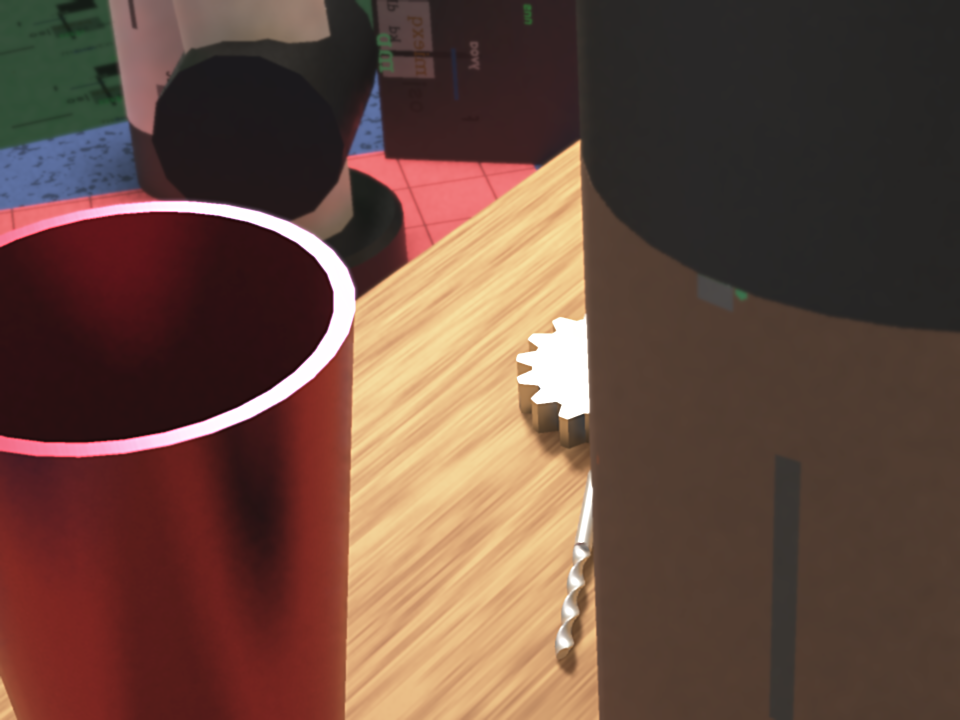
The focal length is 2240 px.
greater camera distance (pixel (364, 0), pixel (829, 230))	pixel (364, 0)
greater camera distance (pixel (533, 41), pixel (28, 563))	pixel (533, 41)
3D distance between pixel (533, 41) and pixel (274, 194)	19.5 centimeters
